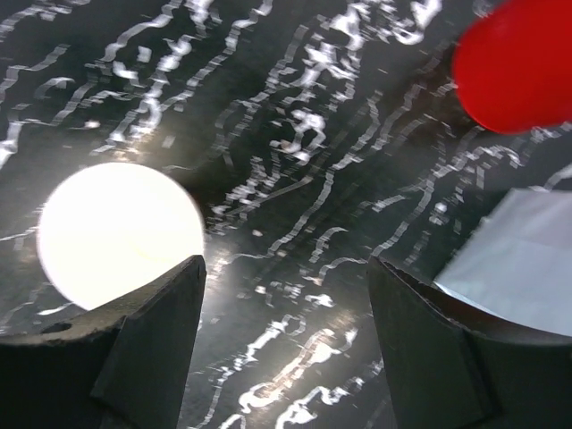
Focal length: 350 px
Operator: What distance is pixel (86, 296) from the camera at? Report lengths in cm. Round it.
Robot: 19
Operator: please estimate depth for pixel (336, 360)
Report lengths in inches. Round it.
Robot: 12
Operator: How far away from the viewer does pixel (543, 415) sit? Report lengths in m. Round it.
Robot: 0.05
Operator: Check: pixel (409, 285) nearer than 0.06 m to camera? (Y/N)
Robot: N
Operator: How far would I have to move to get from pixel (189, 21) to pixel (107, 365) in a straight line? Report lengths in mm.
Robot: 277
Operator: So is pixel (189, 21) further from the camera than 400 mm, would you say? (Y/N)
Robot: N
